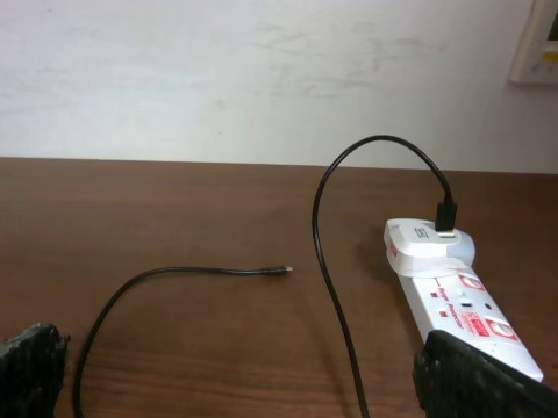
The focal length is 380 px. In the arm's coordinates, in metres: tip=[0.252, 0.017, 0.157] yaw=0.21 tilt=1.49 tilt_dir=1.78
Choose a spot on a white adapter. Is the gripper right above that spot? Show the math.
White adapter: pixel (429, 256)
Where the gripper would land: below the image
Error right in the image ~ 0.160 m
Error up in the image ~ 0.202 m
Image right, in the arm's axes = (cos(yaw), sin(yaw)) = (cos(0.21), sin(0.21)) = (0.978, 0.208)
Image up, in the arm's axes = (-sin(yaw), cos(yaw)) = (-0.208, 0.978)
Move = error right * image right + error up * image up = 0.160 * (0.978, 0.208) + 0.202 * (-0.208, 0.978) = (0.114, 0.231) m
Target = tip + move = (0.252, 0.017) + (0.114, 0.231) = (0.366, 0.248) m
Distance to move = sqrt(0.114**2 + 0.231**2) = 0.258 m
Lined up (within 0.02 m)? 0.258 >= 0.02, so no
